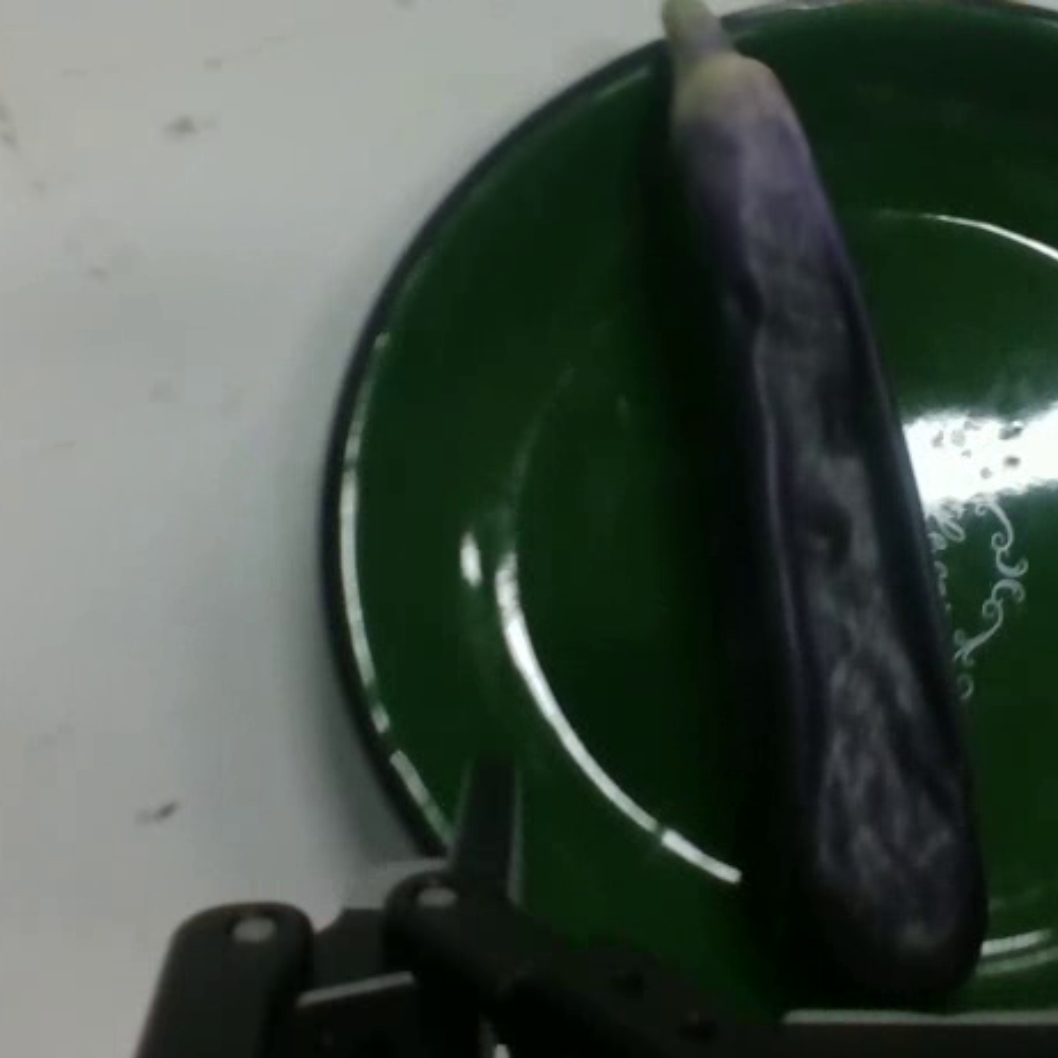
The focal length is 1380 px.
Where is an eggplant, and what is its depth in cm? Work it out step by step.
Position in the image: (875, 848)
Opposite edges: (740, 508), (915, 486)
Size in pixels = sqrt((915 - 740)**2 + (508 - 486)**2) = 176 px
Real size ~ 3.3 cm
Distance = focal length * real size / size in pixels = 1380 * 3.3 / 176 = 25.9 cm
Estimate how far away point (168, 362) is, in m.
0.325
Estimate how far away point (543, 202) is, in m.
0.304
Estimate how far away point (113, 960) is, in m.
0.281
